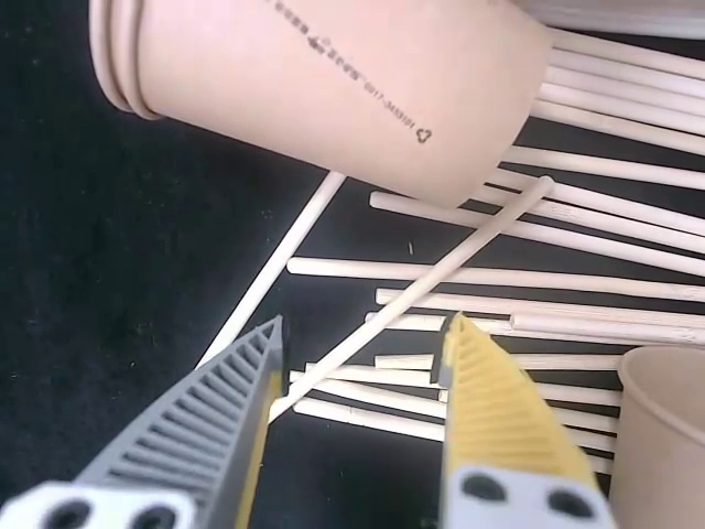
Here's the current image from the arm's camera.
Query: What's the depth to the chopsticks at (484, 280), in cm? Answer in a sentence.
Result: The chopsticks at (484, 280) lies at roughly 17.3 centimetres from the camera.
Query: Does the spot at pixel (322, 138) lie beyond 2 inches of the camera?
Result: yes
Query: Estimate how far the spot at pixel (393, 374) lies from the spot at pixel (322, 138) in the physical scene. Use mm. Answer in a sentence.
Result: The segment joining the spot at pixel (322, 138) and the spot at pixel (393, 374) has a length of 95 millimetres.
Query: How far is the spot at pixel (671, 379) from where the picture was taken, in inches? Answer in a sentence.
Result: The distance from the camera to the spot at pixel (671, 379) is 6.6 inches.
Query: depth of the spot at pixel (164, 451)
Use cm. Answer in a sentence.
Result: From where the picture was taken, the spot at pixel (164, 451) is about 8.3 centimetres away.
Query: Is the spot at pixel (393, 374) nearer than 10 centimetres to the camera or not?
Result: no
